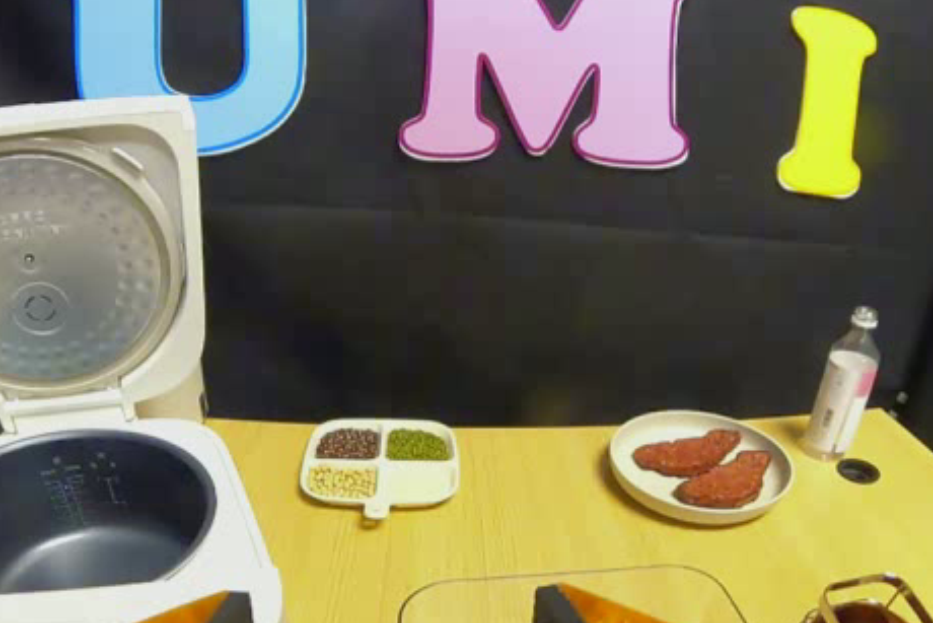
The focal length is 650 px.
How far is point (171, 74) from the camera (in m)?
0.708
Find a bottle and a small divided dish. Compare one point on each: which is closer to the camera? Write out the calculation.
Bottle: at (848, 380), depth ≈ 57.0 cm
Small divided dish: at (380, 461), depth ≈ 66.6 cm
Compare the depths: 57.0 < 66.6
Closer: bottle
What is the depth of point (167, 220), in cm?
41.9
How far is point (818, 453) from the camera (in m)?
0.624
